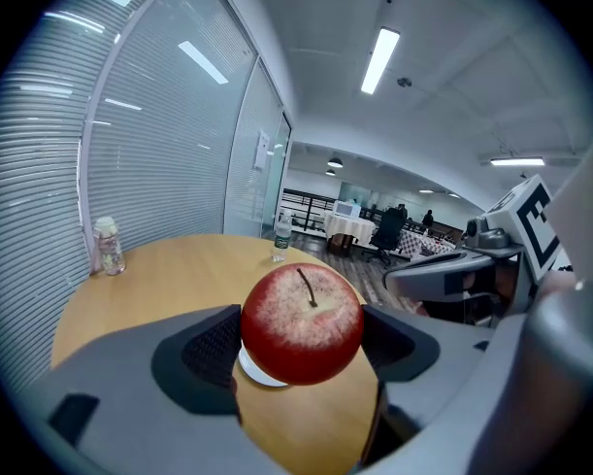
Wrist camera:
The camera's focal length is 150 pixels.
Looking through the camera, the surface at [228, 182] is about 1.25 m away.
The depth at the red apple seen at [303, 323] is 0.06 m.
The surface at [228, 182] and the red apple seen at [303, 323] are 1.45 m apart.
The distance between the camera and the surface at [238, 119] comes out to 1.05 m.
The surface at [218, 161] is at a depth of 1.03 m.
Between the surface at [293, 197] and the surface at [353, 321], the one more in the foreground is the surface at [353, 321].
